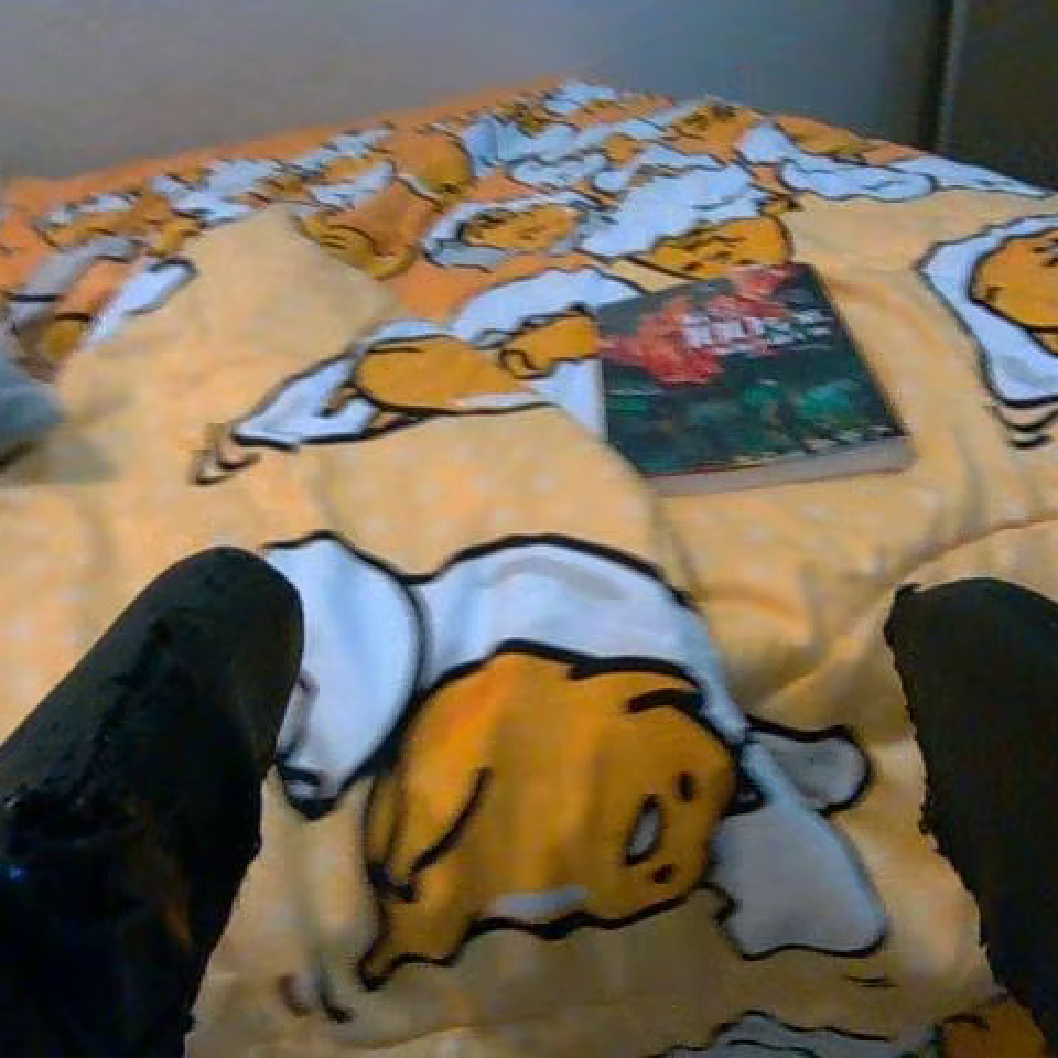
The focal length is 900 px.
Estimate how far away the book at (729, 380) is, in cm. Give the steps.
Actual size ≈ 13.7 cm
Endpoints: (604, 396), (864, 363)
Apparent size = √((864 − 604)² + (396 − 363)²) = 262 px
Depth = focal length × actual size / apparent size = 900 × 13.7 / 262 = 47.1 cm
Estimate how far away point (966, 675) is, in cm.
8.8
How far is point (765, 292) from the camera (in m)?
0.545
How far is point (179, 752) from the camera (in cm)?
7.1
